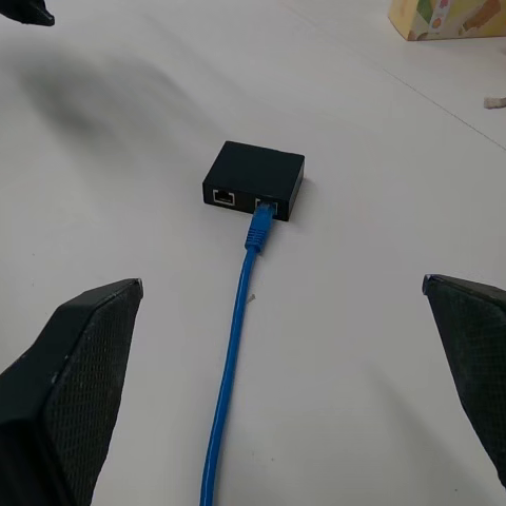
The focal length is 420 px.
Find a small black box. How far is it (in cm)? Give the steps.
Pixel: (249, 174)
Opposite edges: (209, 169), (298, 189)
Span in the image = √((298 − 209)² + (189 − 169)²) = 91 px
Actual span ≈ 5.6 cm
Distance = focal length × actual span ÷ span in the image = 420 × 5.6 ÷ 91 = 25.8 cm
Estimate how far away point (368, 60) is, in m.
0.39
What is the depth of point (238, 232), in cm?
24.7
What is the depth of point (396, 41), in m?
0.41
